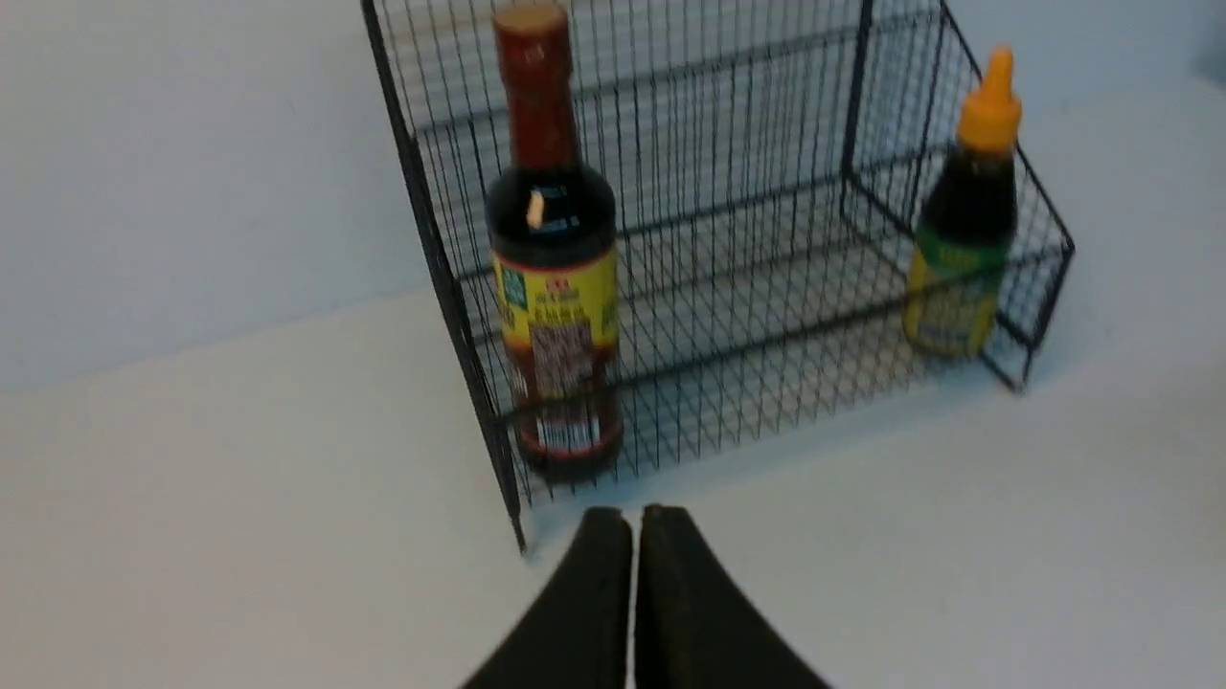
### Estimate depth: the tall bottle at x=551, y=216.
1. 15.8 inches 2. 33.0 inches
1

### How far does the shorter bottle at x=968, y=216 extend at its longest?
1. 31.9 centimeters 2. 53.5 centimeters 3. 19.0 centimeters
3

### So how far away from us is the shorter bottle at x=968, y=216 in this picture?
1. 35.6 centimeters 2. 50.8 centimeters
2

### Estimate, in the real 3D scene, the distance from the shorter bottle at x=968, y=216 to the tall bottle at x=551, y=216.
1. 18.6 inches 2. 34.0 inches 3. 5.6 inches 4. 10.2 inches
4

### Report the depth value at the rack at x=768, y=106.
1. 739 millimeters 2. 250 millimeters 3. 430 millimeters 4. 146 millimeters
1

